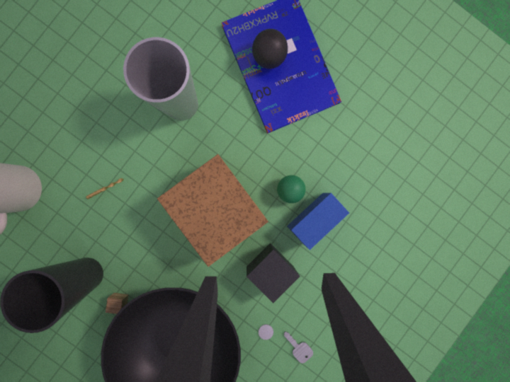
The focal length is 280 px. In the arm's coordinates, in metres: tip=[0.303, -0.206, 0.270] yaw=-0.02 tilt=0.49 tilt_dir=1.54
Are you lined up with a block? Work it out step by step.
Block: pixel (318, 219)
Spot straight below the gripper: (254, 222)
Offset right in the picture ~ 0.087 m
Offset up in the picture ~ -0.001 m
Picture right, in the arm's axes = (cos(yaw), sin(yaw)) = (cos(-0.02), sin(-0.02)) = (1.000, -0.020)
Picture up, in the arm's axes = (-sin(yaw), cos(yaw)) = (0.020, 1.000)
Move = offset right * picture right + offset up * picture up = 0.087 * (1.000, -0.020) + (-0.001) * (0.020, 1.000) = (0.087, -0.003) m
Goal = tip + move = (0.303, -0.206) + (0.087, -0.003) = (0.390, -0.209) m
Length of the move = sqrt(0.087**2 + (-0.003)**2) = 0.087 m
Lined up (within 0.02 m)? 0.087 >= 0.02, so no
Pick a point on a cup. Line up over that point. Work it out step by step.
Cup: pixel (161, 77)
Spot straight below the gripper: (254, 222)
Offset right in the picture ~ -0.115 m
Offset up in the picture ~ 0.188 m
Picture right, in the arm's axes = (cos(yaw), sin(yaw)) = (cos(-0.02), sin(-0.02)) = (1.000, -0.020)
Picture up, in the arm's axes = (-sin(yaw), cos(yaw)) = (0.020, 1.000)
Move = offset right * picture right + offset up * picture up = -0.115 * (1.000, -0.020) + 0.188 * (0.020, 1.000) = (-0.111, 0.190) m
Goal = tip + move = (0.303, -0.206) + (-0.111, 0.190) = (0.192, -0.016) m
Length of the move = sqrt((-0.111)**2 + 0.190**2) = 0.220 m
Lined up before moving (within 0.02 m)? 0.220 >= 0.02, so no
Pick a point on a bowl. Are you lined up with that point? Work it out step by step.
Bowl: pixel (155, 334)
Spot straight below the gripper: (254, 222)
Offset right in the picture ~ -0.142 m
Offset up in the picture ~ -0.165 m
Picture right, in the arm's axes = (cos(yaw), sin(yaw)) = (cos(-0.02), sin(-0.02)) = (1.000, -0.020)
Picture up, in the arm's axes = (-sin(yaw), cos(yaw)) = (0.020, 1.000)
Move = offset right * picture right + offset up * picture up = -0.142 * (1.000, -0.020) + (-0.165) * (0.020, 1.000) = (-0.145, -0.162) m
Goal = tip + move = (0.303, -0.206) + (-0.145, -0.162) = (0.158, -0.368) m
Length of the move = sqrt((-0.145)**2 + (-0.162)**2) = 0.217 m
Lined up (within 0.02 m)? 0.217 >= 0.02, so no
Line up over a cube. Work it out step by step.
Cube: pixel (271, 273)
Spot straight below the gripper: (254, 222)
Offset right in the picture ~ 0.022 m
Offset up in the picture ~ -0.069 m
Picture right, in the arm's axes = (cos(yaw), sin(yaw)) = (cos(-0.02), sin(-0.02)) = (1.000, -0.020)
Picture up, in the arm's axes = (-sin(yaw), cos(yaw)) = (0.020, 1.000)
Move = offset right * picture right + offset up * picture up = 0.022 * (1.000, -0.020) + (-0.069) * (0.020, 1.000) = (0.021, -0.069) m
Goal = tip + move = (0.303, -0.206) + (0.021, -0.069) = (0.324, -0.275) m
Length of the move = sqrt(0.021**2 + (-0.069)**2) = 0.072 m
Lined up before moving (within 0.02 m)? 0.072 >= 0.02, so no
